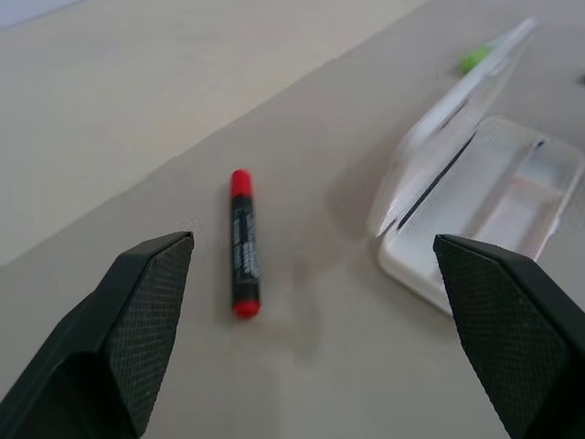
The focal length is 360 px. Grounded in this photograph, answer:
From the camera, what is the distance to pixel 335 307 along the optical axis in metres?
0.22

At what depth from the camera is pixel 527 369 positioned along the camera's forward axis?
0.213ft

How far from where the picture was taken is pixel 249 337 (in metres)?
0.21

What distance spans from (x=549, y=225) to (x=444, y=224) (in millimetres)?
73

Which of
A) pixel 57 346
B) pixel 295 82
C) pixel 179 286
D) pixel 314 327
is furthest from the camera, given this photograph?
pixel 295 82

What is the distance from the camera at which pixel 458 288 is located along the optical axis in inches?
3.57

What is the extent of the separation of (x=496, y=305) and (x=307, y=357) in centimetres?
14.2

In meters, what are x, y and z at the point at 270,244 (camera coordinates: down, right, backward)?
(0.017, -0.015, -0.248)

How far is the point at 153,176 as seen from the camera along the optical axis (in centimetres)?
29.9

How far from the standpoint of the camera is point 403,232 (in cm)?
24.7

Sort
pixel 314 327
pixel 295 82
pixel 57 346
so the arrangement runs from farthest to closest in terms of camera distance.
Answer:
pixel 295 82, pixel 314 327, pixel 57 346

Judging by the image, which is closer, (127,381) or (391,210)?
(127,381)

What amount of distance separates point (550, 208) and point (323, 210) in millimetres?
164

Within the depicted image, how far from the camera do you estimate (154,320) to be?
0.07m

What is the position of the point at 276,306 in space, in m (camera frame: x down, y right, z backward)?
(0.053, -0.009, -0.220)

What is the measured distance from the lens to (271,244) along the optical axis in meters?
0.25

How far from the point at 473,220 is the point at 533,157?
0.09 metres

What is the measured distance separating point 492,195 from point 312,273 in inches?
5.83

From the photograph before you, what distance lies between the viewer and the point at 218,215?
267 millimetres

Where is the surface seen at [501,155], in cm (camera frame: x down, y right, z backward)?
(-5.2, 16.9, -28.8)

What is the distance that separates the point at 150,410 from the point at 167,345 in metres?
0.01

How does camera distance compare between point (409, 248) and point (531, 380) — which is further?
point (409, 248)

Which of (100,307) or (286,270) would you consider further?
(286,270)
